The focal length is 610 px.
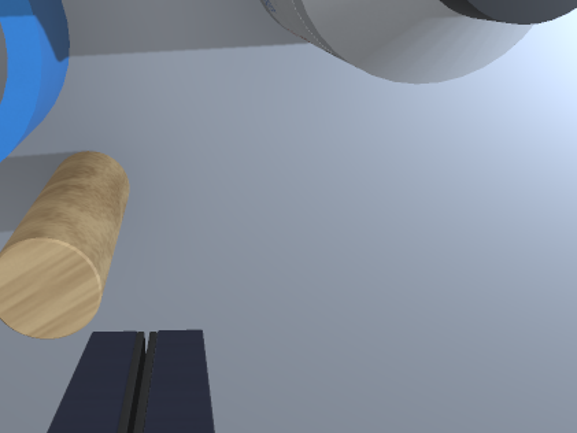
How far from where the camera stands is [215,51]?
23.5 cm

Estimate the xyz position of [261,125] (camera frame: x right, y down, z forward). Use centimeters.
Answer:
(-1.2, -3.8, 24.9)

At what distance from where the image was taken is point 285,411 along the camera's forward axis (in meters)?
0.30

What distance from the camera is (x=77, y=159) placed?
23.0 centimetres

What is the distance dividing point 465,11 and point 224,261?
0.591ft

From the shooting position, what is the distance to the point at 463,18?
0.12 metres

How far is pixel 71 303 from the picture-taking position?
16.9cm

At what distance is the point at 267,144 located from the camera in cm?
25.3

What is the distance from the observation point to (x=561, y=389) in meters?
0.32

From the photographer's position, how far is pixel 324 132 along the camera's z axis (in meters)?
0.26

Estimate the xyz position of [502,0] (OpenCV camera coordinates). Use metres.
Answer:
(0.035, -0.036, 0.102)

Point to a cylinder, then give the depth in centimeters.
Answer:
(62, 250), 16.3 centimeters
